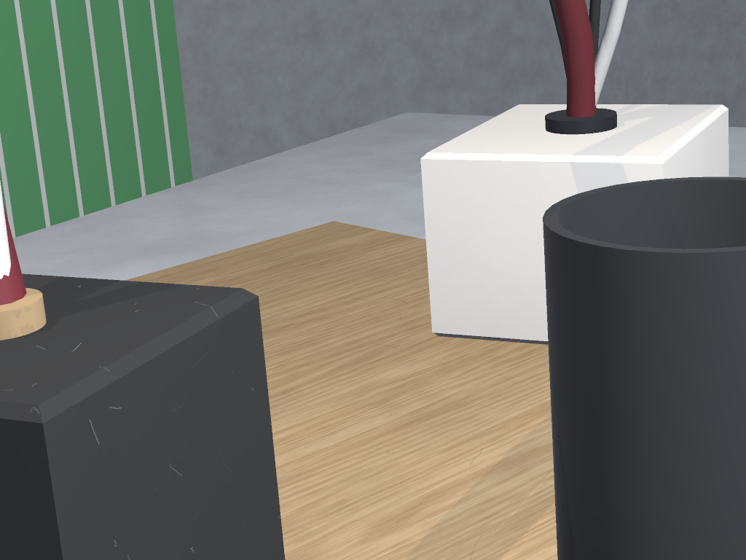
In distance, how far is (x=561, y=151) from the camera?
511mm

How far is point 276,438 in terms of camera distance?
461 millimetres

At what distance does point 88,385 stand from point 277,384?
0.283 m

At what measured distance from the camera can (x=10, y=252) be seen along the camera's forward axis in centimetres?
25.7

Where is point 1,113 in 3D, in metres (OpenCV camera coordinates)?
(-0.263, -0.118, 1.032)

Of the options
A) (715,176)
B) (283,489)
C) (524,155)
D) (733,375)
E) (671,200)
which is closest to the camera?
(733,375)

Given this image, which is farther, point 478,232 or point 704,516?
point 478,232

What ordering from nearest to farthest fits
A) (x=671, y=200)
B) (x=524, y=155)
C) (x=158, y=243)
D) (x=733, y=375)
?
1. (x=733, y=375)
2. (x=671, y=200)
3. (x=524, y=155)
4. (x=158, y=243)

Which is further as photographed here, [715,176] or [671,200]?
[715,176]

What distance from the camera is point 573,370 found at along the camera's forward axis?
0.320 meters

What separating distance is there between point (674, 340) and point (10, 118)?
2.677ft

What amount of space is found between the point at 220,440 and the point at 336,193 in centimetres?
54.9

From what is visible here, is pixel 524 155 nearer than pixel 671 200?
No

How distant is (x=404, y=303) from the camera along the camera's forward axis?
23.21 inches

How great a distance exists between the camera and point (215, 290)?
269mm

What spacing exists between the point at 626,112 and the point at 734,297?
288 millimetres

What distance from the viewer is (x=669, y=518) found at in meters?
0.312

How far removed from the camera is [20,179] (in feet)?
3.453

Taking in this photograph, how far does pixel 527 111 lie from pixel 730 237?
0.245 meters

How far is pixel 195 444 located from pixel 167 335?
21mm

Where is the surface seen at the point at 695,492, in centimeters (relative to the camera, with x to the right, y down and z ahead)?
(6.8, 4.5, 30.8)

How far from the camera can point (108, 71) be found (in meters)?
1.112

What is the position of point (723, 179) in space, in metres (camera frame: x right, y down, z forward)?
(0.085, -0.025, 0.354)
